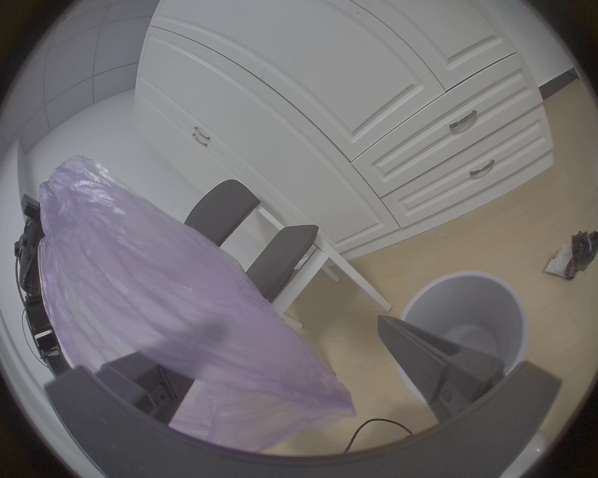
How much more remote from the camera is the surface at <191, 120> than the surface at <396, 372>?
24.5 centimetres
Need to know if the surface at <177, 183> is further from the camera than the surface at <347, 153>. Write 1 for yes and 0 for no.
1
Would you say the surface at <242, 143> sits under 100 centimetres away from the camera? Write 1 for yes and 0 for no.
1
